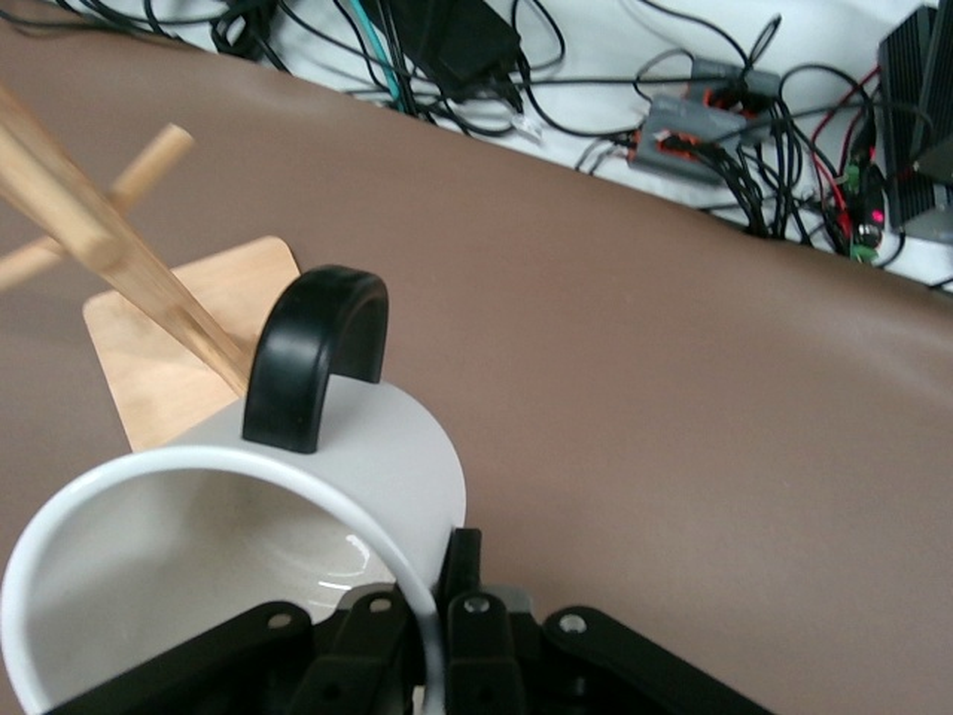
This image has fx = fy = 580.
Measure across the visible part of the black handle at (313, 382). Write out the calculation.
Real span ≈ 4.4 cm
Edges: (298, 451), (339, 265)
Span in pixels = sqrt((339 - 298)^2 + (451 - 265)^2) = 190 px
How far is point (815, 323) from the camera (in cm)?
55.0
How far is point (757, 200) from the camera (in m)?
0.52
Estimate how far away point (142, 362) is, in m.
0.43
